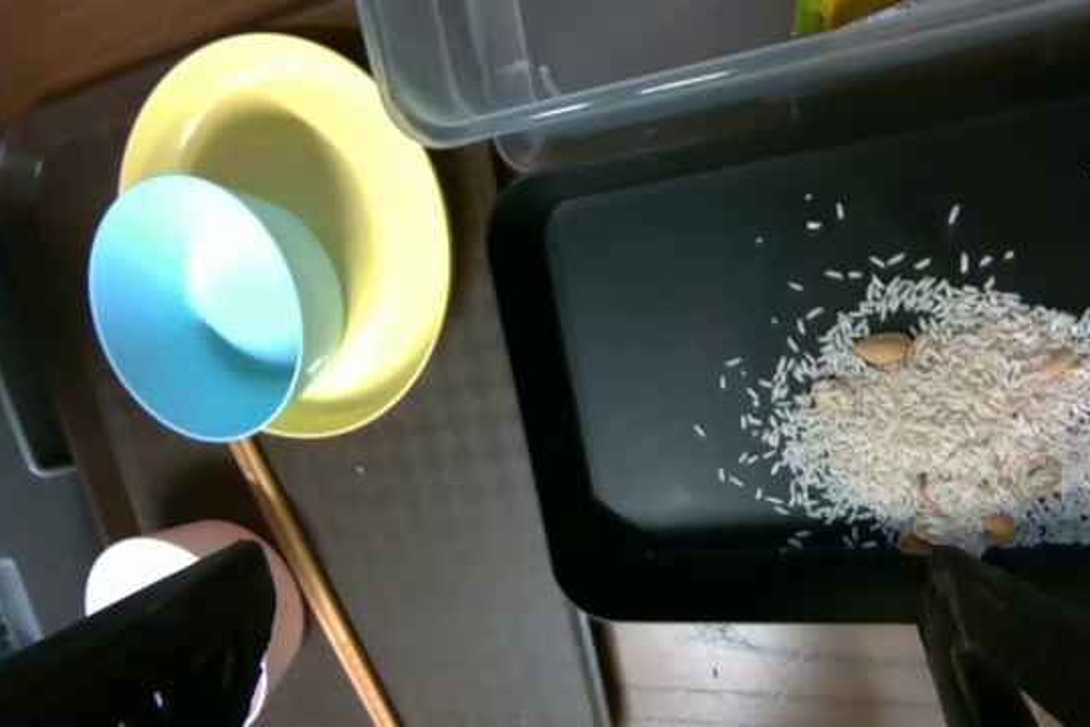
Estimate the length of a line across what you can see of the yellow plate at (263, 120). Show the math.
Physical span ≈ 18.1 cm
Edges: (197, 51), (407, 389)
Span in pixels = √((407 - 197)² + (389 - 51)²) = 398 px
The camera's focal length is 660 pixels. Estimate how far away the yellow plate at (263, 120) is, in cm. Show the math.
Distance from the camera = focal length · physical span / span in pixels = 660 · 18.1 / 398 = 30.0 cm
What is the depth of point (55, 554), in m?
0.377
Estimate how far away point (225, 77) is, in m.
0.302
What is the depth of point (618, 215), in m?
0.276
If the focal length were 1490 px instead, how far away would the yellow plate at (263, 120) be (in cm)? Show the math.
Distance from the camera = focal length · physical span / span in pixels = 1490 · 18.1 / 398 = 67.8 cm
